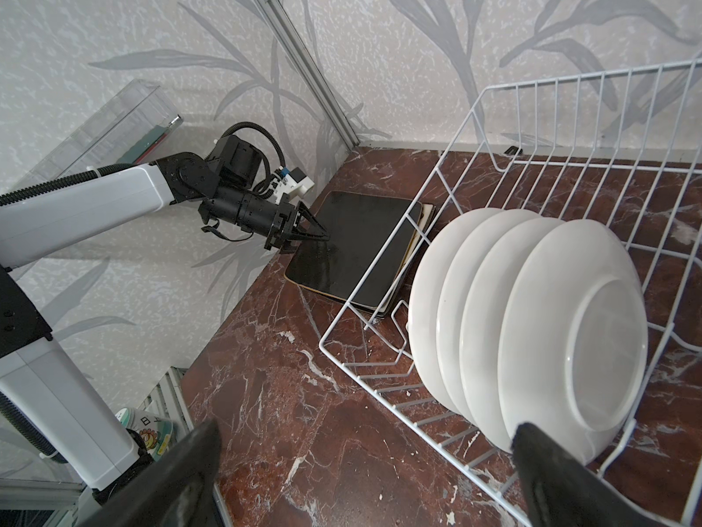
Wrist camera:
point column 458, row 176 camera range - 21.9 in
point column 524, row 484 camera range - 3.3 in
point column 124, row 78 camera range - 21.6 in
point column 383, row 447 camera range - 14.9 in
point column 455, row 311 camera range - 9.2 in
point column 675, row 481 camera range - 9.3 in
